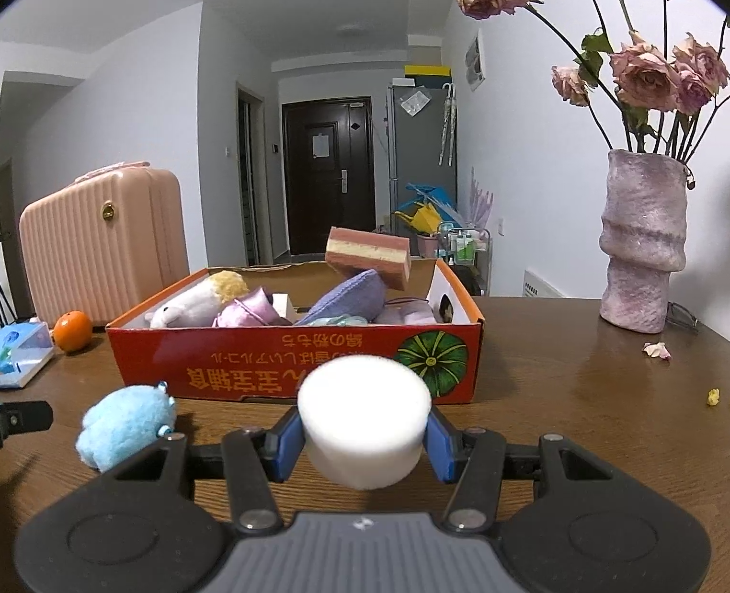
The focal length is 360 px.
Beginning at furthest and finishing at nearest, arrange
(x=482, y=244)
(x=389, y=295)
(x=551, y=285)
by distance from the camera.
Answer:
(x=482, y=244) > (x=551, y=285) > (x=389, y=295)

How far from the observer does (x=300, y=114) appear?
425.0cm

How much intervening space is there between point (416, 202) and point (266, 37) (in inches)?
102.09

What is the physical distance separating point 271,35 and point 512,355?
13.302 ft

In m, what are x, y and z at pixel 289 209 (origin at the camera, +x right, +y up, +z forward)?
(-1.008, 1.181, 4.649)

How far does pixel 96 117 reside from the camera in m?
2.21

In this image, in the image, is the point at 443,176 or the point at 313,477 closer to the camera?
the point at 313,477

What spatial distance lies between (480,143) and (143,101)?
2601 millimetres

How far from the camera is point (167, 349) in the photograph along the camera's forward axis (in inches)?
10.31

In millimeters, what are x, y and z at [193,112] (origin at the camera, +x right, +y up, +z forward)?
(-1296, 1441, 2250)

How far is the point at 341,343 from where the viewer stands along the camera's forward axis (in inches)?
9.88

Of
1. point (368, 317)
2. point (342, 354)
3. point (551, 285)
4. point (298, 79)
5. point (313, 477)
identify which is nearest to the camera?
point (313, 477)

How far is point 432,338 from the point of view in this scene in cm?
24.7

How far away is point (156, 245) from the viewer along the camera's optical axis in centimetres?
44.6

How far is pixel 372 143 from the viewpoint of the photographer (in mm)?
4349

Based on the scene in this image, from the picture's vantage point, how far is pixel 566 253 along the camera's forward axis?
1007mm

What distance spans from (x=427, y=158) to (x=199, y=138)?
1815 mm

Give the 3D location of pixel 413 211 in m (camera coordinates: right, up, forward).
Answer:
(0.368, 0.655, 2.691)

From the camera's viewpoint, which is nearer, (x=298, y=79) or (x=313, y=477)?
(x=313, y=477)

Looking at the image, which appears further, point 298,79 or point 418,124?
point 298,79

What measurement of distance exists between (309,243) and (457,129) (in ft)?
8.99

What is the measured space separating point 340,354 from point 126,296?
14.23 inches

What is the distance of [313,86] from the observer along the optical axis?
13.359ft
